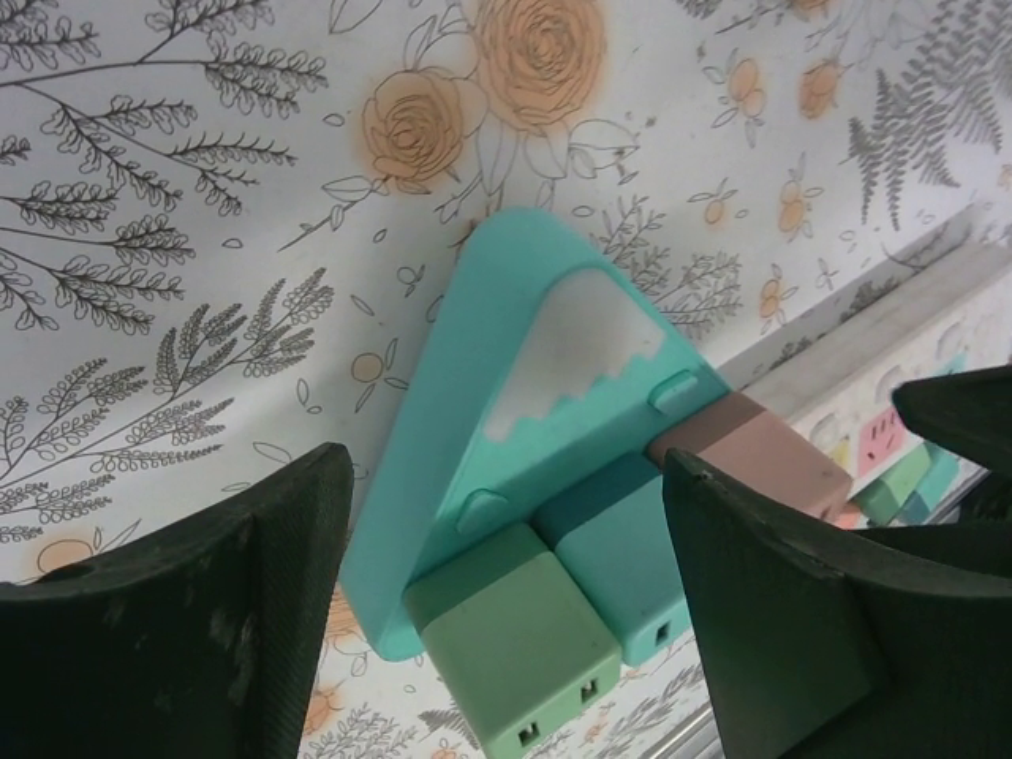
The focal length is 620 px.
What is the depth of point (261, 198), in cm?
14.5
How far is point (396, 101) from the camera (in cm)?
15.1
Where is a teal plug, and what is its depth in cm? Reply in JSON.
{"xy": [606, 528], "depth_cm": 16.3}
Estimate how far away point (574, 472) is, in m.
0.17
